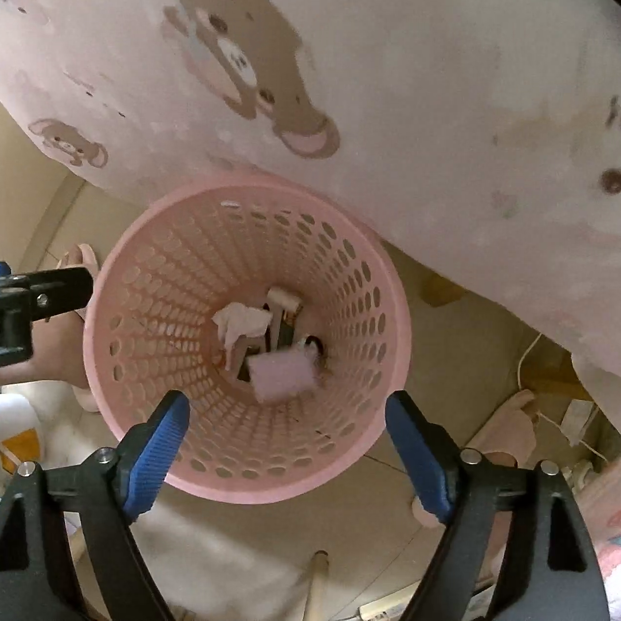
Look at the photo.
To end up at the pink basket at (150,297), should the pink packet be nudged left or right? -> Left
Check this for me: is the pink packet wider than 21 cm? (yes/no) -> No
Which direction, right or left, gets the pale spool over to the pink basket at (150,297)? -> Left
Suppose the pink basket at (150,297) doesn't move. Would the pale spool have to travel farther from the camera or closer to the camera to reach it? -> Closer
